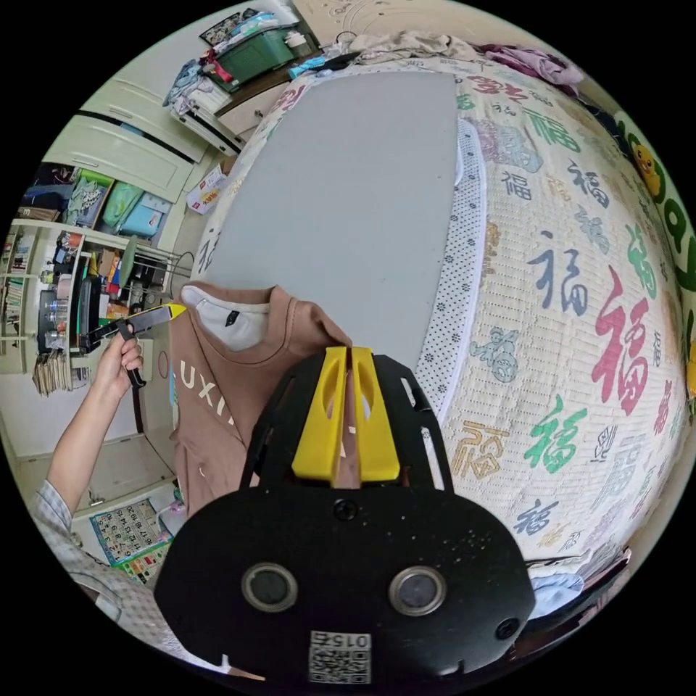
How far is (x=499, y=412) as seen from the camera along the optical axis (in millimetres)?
205

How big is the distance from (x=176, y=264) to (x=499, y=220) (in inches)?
79.06

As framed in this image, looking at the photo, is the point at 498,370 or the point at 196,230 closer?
the point at 498,370

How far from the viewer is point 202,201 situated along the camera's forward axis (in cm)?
98.7

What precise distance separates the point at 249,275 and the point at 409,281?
0.993 ft

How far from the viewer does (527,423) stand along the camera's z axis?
0.189 metres

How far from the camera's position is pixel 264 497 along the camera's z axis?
4.6 centimetres

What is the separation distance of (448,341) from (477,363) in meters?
0.046

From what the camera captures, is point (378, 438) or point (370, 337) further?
point (370, 337)

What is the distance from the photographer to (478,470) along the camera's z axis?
211 millimetres

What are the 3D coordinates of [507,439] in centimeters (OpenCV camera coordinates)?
(19.9, 10.7, 19.9)

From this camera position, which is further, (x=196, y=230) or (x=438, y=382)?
(x=196, y=230)

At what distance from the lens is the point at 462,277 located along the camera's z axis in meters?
0.227

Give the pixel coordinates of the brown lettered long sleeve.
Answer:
(233, 391)

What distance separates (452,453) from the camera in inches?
8.81

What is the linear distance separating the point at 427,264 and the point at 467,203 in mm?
124

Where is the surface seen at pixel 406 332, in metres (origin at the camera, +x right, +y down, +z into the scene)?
(0.075, -0.030, 0.265)

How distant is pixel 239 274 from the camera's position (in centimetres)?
36.6
